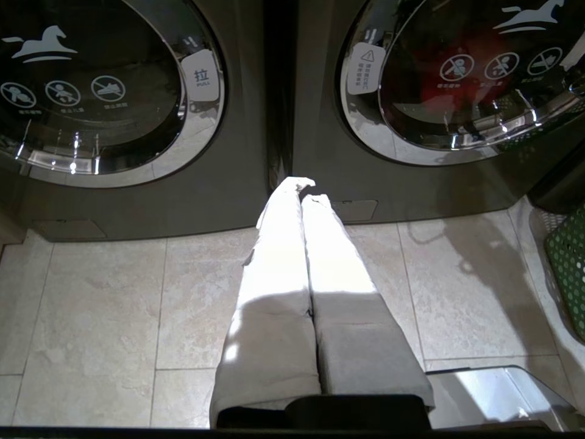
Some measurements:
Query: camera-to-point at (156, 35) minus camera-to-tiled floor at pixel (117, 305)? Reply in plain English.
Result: Something like -48.5 centimetres.
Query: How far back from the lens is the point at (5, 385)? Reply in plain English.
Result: About 95.6 centimetres from the camera.
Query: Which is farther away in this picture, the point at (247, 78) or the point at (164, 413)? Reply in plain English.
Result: The farther one is the point at (164, 413).
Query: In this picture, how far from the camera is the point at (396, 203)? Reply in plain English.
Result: Close to 109.4 centimetres.
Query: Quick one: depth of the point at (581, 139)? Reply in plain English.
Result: About 96.0 centimetres from the camera.
